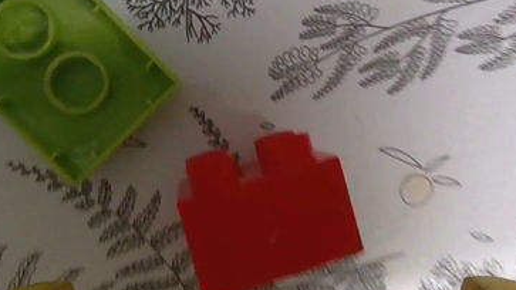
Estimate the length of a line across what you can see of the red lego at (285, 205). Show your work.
Real size ~ 3.1 cm
Endpoints: (185, 234), (347, 188)
Size in the image = sqrt((347 - 185)**2 + (234 - 188)**2) = 168 px
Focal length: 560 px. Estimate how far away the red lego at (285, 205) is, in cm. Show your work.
Depth = focal length * real size / size in the image = 560 * 3.1 / 168 = 10.3 cm
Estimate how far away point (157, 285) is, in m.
0.130
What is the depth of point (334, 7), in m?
0.137
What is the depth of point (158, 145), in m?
0.130
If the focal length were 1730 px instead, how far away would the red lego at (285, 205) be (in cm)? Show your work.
Depth = focal length * real size / size in the image = 1730 * 3.1 / 168 = 31.9 cm
